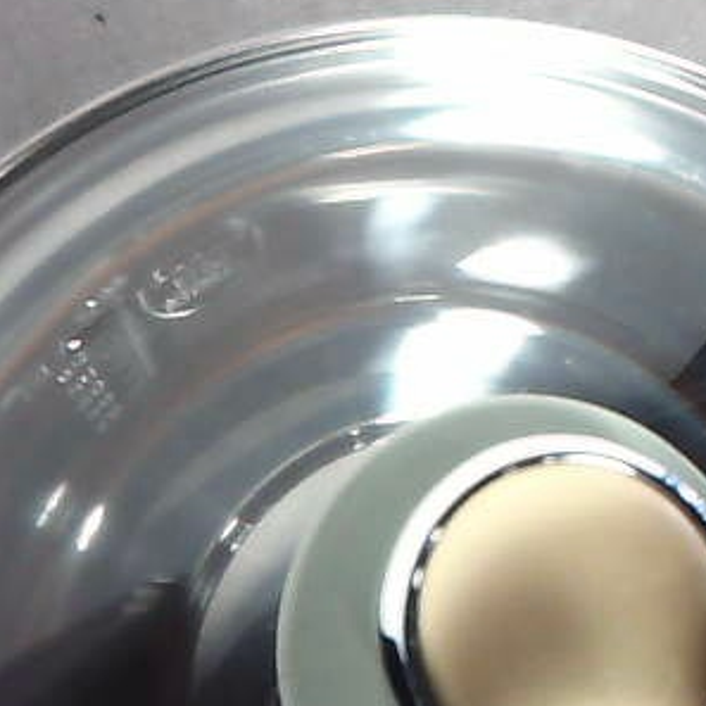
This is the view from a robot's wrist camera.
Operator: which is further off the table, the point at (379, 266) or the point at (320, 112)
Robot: the point at (320, 112)
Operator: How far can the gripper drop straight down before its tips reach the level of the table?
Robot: ~19.3 centimeters
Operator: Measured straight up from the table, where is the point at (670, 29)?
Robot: ~0.0 centimeters
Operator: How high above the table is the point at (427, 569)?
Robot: ~19.2 centimeters
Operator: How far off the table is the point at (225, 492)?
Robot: ~9.2 centimeters
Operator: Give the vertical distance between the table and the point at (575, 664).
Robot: ~19.4 centimeters
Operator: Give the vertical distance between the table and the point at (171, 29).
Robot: ~0.0 centimeters
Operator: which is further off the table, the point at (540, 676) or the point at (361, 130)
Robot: the point at (540, 676)
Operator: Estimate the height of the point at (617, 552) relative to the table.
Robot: ~19.3 centimeters
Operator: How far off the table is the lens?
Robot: ~32.6 centimeters
